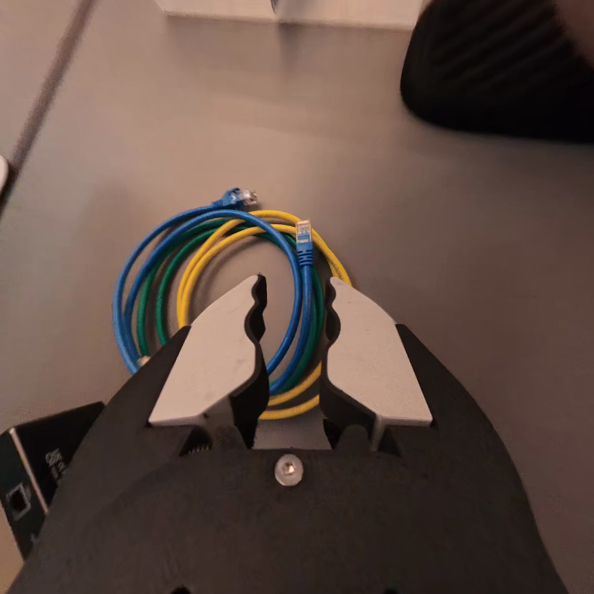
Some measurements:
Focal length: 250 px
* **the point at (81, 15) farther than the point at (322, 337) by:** 9.9 centimeters
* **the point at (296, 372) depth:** 18.2 centimeters
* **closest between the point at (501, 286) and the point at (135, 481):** The point at (135, 481)
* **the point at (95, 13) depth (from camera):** 29.0 centimeters
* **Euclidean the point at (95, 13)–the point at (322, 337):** 45.3 centimeters
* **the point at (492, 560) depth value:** 3.9 centimeters
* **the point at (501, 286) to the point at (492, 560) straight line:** 18.7 centimeters
